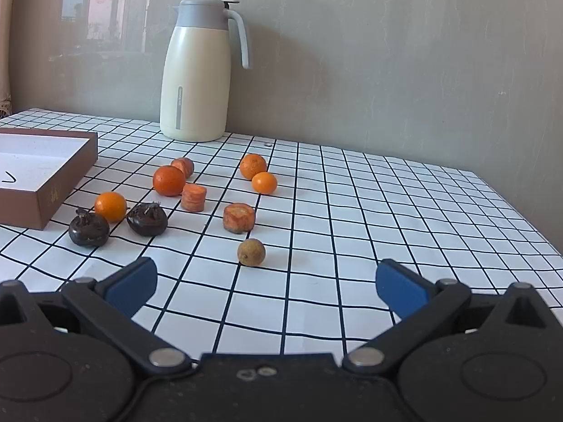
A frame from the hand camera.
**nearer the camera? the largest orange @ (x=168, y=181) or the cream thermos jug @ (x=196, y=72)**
largest orange

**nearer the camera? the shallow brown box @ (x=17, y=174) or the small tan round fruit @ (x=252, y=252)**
small tan round fruit

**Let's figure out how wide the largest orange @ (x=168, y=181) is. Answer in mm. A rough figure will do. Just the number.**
43

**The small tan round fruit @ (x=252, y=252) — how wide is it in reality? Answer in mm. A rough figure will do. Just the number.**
27

